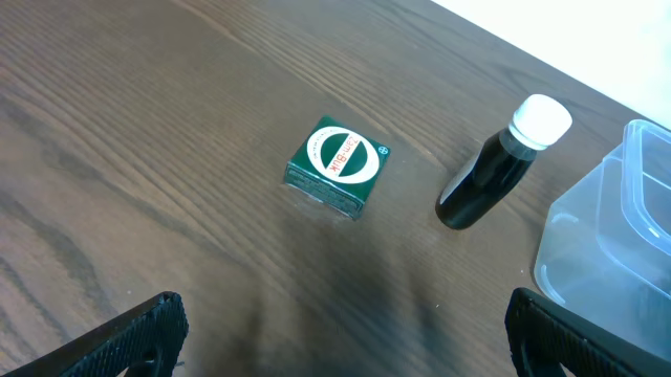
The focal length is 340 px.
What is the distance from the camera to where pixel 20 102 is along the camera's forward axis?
0.794 ft

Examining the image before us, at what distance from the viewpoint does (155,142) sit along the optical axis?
0.25 metres

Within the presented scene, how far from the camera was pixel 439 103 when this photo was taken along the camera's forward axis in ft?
1.25

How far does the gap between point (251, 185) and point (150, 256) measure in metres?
0.08

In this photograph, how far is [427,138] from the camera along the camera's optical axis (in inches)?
13.25

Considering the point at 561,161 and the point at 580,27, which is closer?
the point at 561,161

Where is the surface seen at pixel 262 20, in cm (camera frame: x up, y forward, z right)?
(19.4, 38.7, -8.7)

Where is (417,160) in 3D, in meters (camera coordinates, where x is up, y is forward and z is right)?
(0.027, 0.314, 0.073)

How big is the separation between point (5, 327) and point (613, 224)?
1.127 ft

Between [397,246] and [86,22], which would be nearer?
[397,246]

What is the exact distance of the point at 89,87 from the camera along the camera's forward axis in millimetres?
266

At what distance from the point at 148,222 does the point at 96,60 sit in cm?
17.0

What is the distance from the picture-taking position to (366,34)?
16.93 inches

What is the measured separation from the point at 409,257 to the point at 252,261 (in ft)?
0.37

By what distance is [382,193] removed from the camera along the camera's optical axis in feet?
0.92

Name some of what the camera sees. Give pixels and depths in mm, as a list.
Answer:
- container (619, 241): 208 mm

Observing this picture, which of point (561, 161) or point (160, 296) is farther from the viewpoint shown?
point (561, 161)

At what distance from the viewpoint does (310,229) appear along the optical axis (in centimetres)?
24.2
